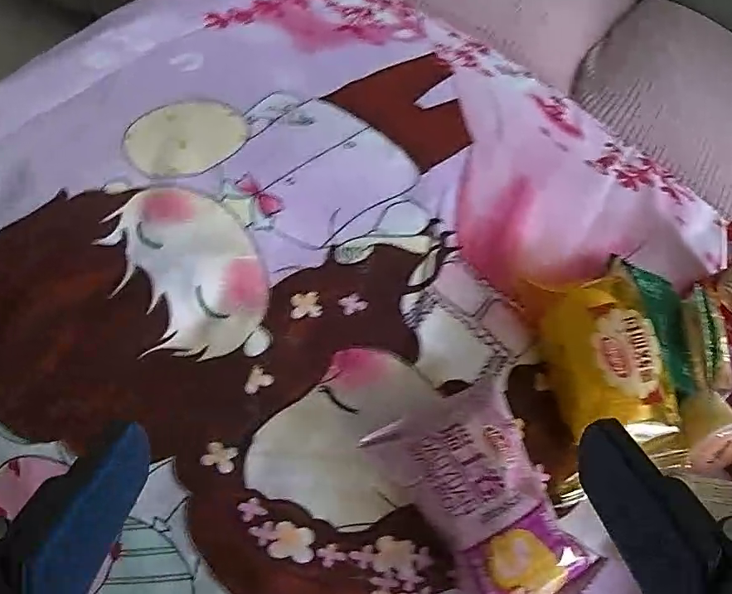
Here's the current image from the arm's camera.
(1) Depth to the spot at pixel 415,424, please. (Unit: centimetres)
Solution: Approximately 19.4 cm
(2) Give the depth of the spot at pixel 374,467 relative to the camera. (Unit: centimetres)
Solution: Approximately 20.2 cm
(3) Are the camera and the spot at pixel 337,343 separated by more than 12 cm? Return a boolean.
Solution: True
(4) Give me the range from the camera to the spot at pixel 308,53. (Unit: centimetres)
Solution: Approximately 30.9 cm
(5) Can you tell how far the spot at pixel 449,254 is from the camera (centimetres)?
Solution: Approximately 25.4 cm
(6) What's the distance to the spot at pixel 507,383 from the camera position (centimetres)?
Solution: Approximately 23.1 cm
